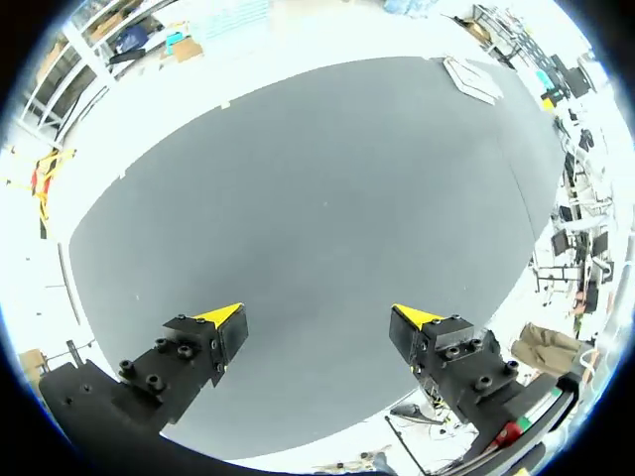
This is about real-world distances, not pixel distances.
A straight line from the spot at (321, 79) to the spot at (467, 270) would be 19.4 inches long.
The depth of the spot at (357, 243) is 12.8 inches.
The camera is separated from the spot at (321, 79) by 13.9 inches.
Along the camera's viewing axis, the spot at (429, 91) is 15.0 inches out.
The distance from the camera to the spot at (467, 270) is 13.4 inches.
